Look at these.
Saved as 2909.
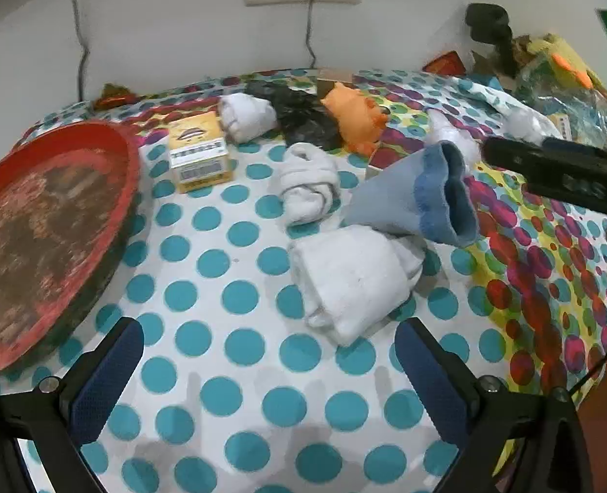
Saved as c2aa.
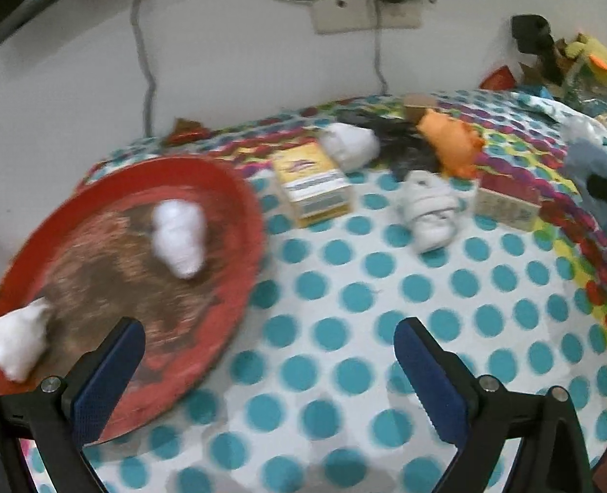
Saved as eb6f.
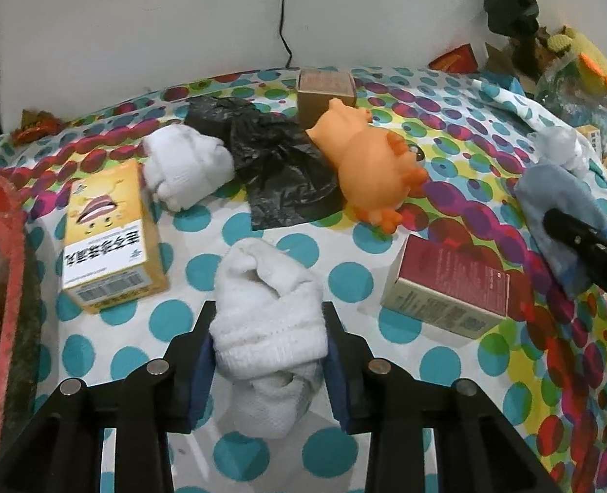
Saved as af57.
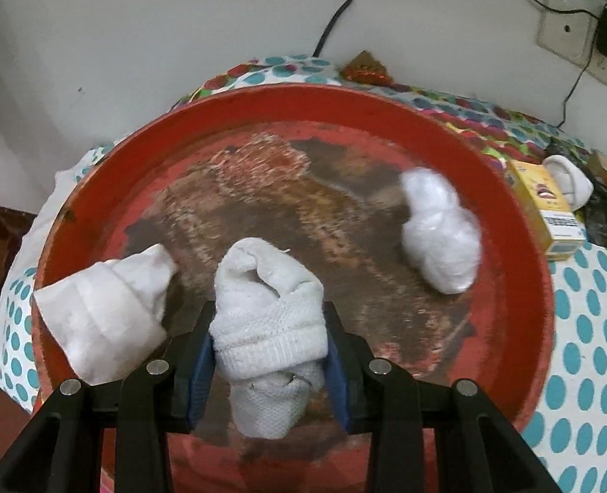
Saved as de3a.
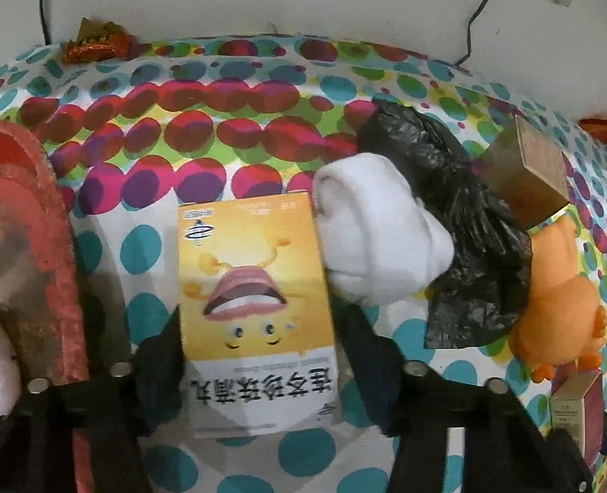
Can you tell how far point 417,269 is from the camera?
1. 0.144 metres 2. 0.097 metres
2.
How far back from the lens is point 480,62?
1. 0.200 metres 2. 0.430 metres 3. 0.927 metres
1.
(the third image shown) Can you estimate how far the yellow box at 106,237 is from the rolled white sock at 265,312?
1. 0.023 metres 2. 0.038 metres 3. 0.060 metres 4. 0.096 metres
4.
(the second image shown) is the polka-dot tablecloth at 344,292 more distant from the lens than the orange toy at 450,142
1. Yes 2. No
2.
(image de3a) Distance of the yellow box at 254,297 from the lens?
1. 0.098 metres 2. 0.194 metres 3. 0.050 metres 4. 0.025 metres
1.
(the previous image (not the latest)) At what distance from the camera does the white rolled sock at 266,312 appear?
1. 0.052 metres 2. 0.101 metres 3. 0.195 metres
2.
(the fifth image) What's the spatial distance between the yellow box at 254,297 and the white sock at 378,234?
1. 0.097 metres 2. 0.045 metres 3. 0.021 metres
2.
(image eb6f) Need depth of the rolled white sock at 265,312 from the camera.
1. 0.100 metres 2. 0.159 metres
1.
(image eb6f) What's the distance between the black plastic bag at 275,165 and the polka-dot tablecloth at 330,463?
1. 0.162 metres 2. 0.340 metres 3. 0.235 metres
1.
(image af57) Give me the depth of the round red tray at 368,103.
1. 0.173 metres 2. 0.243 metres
2.
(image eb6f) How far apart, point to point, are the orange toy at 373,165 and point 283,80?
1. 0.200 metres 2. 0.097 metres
1.
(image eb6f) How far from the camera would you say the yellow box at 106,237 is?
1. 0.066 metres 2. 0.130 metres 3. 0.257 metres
2.
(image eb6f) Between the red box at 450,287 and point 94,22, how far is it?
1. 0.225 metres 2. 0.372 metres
2.
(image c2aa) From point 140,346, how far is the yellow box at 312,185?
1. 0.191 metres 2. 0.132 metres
1.
